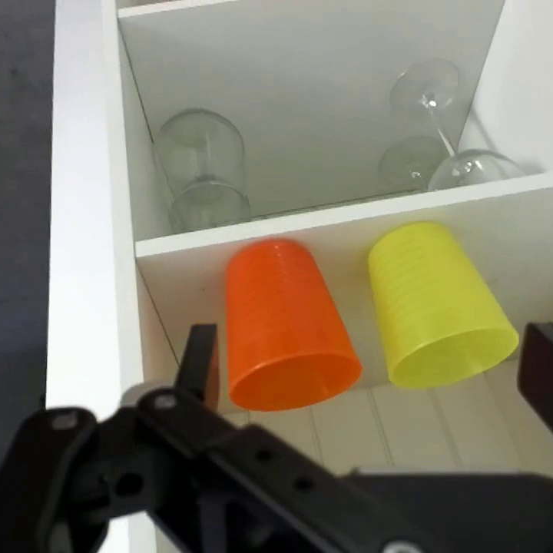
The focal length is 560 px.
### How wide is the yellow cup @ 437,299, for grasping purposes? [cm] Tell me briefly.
My estimate is 6.8 cm.

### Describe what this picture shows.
A black gripper is in front of a white cabinet holding clear glasses on one shelf and two brightly coloured upside-down cups below.

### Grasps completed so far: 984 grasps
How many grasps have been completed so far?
984 grasps have been completed so far.

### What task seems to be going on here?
Handling cups at a cabinet

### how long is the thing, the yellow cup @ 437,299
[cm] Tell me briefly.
I'd say 10.3 cm.

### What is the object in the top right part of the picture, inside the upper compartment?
It is a clear stemmed glass.

